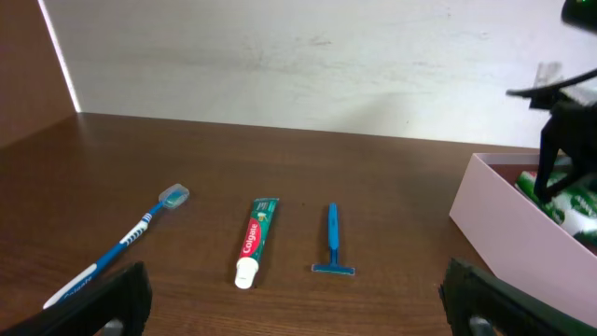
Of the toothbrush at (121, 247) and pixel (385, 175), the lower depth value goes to the toothbrush at (121, 247).
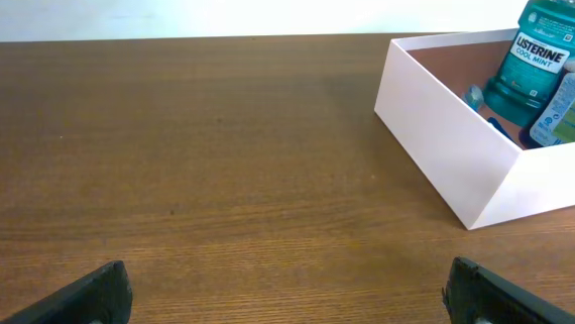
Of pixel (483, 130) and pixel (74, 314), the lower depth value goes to pixel (74, 314).
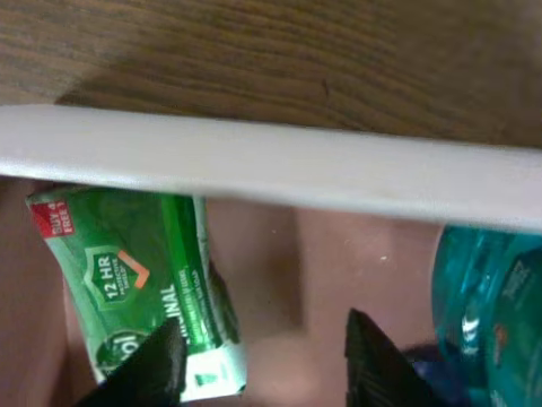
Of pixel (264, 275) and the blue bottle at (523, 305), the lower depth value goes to the blue bottle at (523, 305).
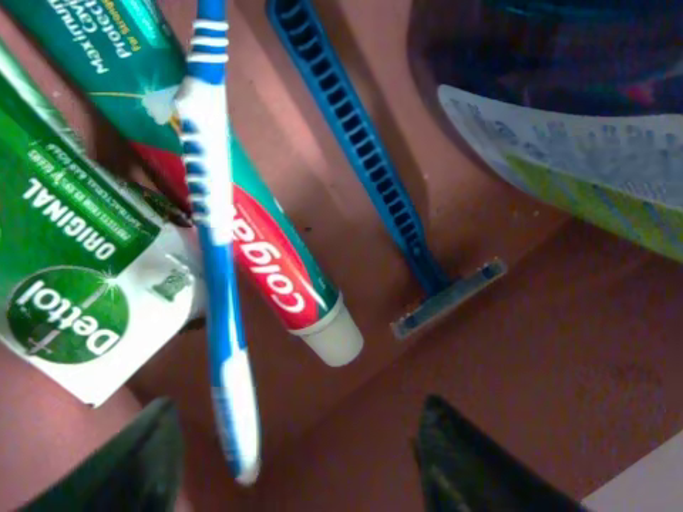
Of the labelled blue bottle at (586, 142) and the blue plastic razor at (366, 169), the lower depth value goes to the labelled blue bottle.
